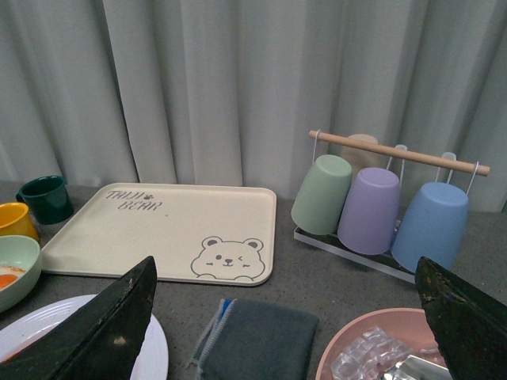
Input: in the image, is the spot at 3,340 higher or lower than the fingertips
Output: lower
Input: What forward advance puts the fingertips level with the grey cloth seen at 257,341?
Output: 155 mm
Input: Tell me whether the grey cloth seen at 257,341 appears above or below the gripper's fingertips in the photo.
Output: below
